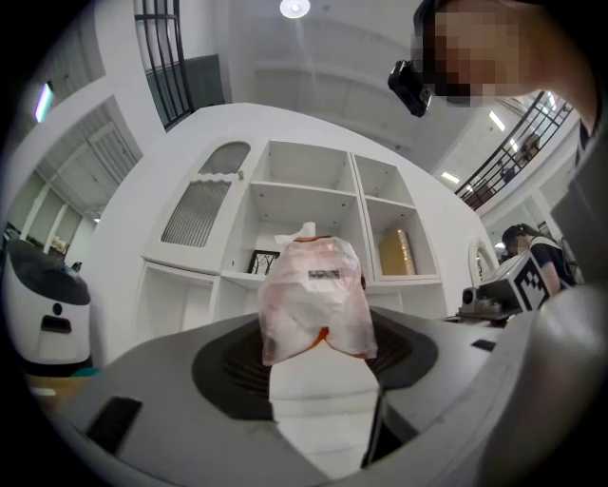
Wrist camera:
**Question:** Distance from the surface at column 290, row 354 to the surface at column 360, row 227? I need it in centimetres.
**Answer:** 42.8 centimetres

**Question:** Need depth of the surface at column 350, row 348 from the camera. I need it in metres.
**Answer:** 0.073 metres

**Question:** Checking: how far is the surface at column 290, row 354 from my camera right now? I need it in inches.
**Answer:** 2.9 inches

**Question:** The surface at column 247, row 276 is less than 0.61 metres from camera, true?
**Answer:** yes

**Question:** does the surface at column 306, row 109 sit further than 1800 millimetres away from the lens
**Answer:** yes

